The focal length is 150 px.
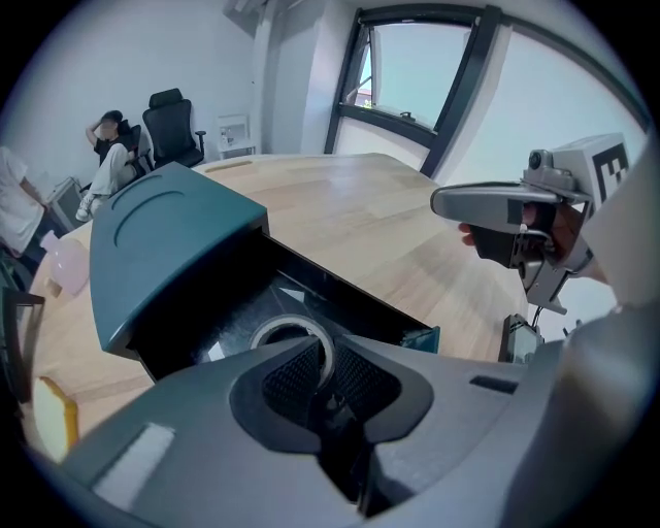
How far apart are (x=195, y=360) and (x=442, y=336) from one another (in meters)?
0.246

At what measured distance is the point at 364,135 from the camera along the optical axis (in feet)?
3.306

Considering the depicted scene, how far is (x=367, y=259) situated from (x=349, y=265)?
0.029 m

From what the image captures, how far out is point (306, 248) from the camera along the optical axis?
19.3cm

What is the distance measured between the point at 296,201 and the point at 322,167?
0.187 meters

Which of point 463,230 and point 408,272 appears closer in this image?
point 463,230

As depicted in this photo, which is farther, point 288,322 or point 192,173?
point 192,173

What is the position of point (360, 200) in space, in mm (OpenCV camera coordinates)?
(64, -120, 290)

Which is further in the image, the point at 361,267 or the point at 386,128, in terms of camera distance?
the point at 386,128

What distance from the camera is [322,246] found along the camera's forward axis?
0.199 metres

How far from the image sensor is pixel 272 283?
0.146 m

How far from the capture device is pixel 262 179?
0.932 feet

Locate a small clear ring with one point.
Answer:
(291, 335)

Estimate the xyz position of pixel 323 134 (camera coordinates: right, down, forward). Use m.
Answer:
(-0.039, -1.130, 1.156)

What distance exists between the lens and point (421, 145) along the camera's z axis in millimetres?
729

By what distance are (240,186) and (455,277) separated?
1.354ft

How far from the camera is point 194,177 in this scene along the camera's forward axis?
13.8 cm

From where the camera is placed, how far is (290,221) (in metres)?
0.219
